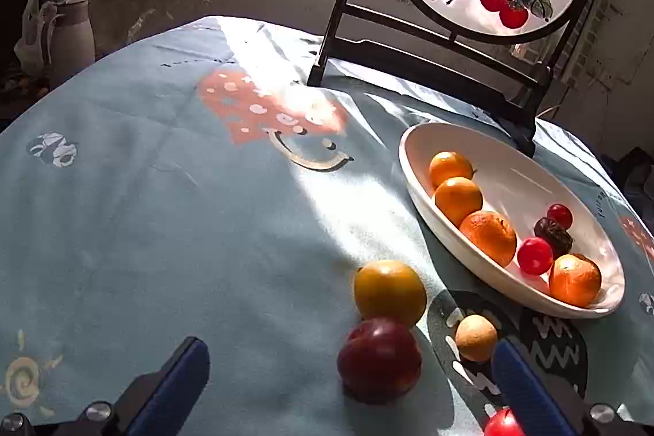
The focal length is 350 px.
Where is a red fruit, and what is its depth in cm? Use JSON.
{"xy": [379, 359], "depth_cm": 14.4}
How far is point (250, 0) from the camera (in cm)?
87.3
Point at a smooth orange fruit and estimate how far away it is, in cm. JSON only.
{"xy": [487, 230], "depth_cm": 22.5}
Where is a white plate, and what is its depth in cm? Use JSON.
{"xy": [516, 186], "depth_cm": 37.3}
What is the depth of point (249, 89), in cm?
32.9
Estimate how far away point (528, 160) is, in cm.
38.7
